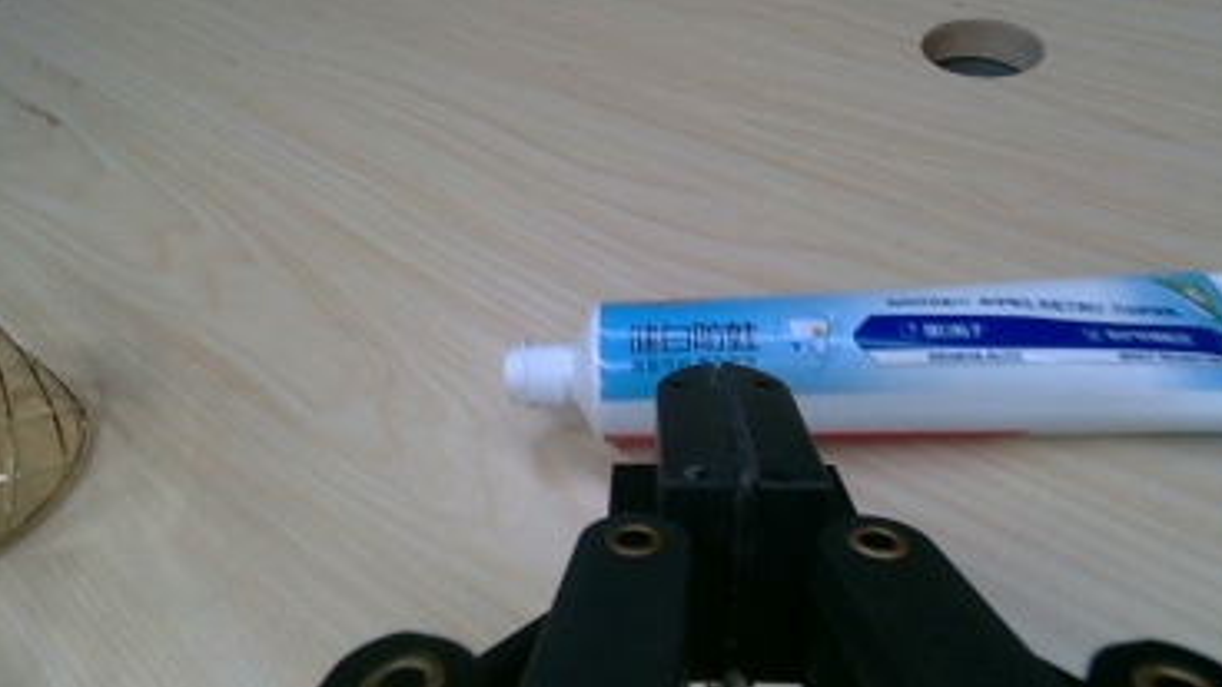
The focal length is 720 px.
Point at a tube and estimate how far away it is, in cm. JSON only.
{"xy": [938, 356], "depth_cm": 17.7}
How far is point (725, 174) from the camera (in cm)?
27.1
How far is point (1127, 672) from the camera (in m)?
0.056
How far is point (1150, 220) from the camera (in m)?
0.232
